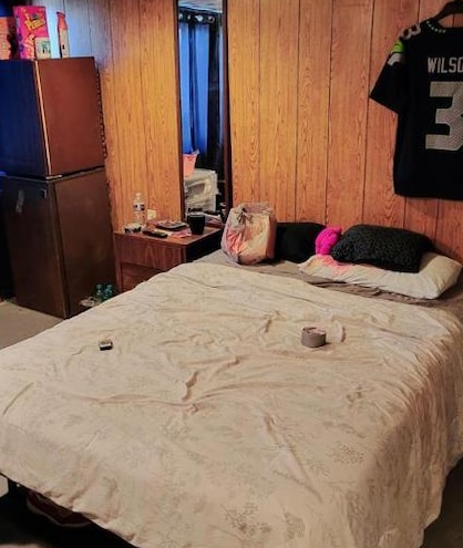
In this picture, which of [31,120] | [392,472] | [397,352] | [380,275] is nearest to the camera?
[392,472]

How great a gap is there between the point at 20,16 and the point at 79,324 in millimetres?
2252

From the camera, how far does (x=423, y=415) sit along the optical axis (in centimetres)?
206

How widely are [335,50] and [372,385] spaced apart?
188 centimetres

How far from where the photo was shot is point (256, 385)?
2.09m

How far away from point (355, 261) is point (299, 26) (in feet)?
4.25

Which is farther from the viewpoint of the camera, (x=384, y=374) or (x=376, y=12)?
(x=376, y=12)

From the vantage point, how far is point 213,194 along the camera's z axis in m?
3.80

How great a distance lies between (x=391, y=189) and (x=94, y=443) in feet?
6.78

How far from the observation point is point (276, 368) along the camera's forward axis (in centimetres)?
220

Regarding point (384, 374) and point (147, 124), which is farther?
point (147, 124)

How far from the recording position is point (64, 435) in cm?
187

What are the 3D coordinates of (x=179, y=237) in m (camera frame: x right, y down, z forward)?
(-0.32, -0.22, 3.69)

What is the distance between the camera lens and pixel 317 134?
3.31 meters

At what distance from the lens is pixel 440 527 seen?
2.34m

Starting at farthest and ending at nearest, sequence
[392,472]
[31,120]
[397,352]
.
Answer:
1. [31,120]
2. [397,352]
3. [392,472]

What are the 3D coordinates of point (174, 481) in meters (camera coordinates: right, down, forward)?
(-0.16, 0.56, 1.67)

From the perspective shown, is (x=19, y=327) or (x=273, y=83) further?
(x=19, y=327)

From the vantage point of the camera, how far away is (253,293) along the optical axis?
2.88m

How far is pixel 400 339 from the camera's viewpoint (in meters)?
2.38

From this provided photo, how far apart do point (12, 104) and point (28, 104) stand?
6.1 inches

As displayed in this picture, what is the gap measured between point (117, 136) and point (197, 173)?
2.30ft

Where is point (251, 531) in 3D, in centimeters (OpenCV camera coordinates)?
(5, 65, 155)
